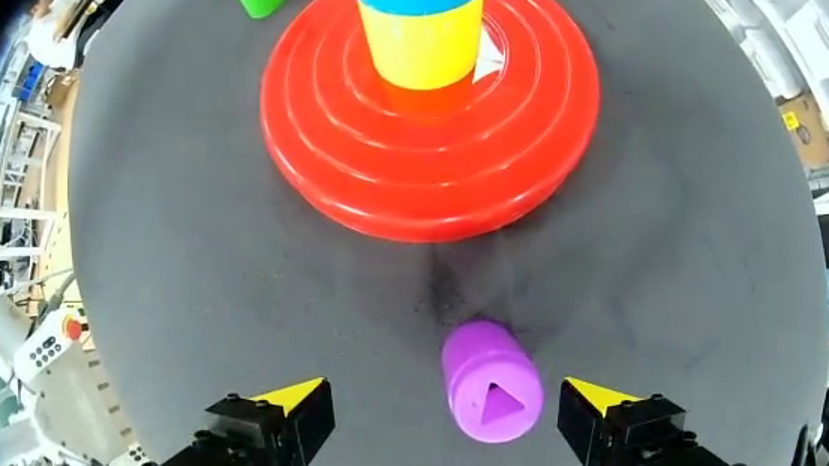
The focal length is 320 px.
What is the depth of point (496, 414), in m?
0.090
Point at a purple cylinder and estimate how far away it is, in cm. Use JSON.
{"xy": [490, 381], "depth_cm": 8.8}
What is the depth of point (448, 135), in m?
0.116
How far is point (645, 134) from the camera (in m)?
0.139
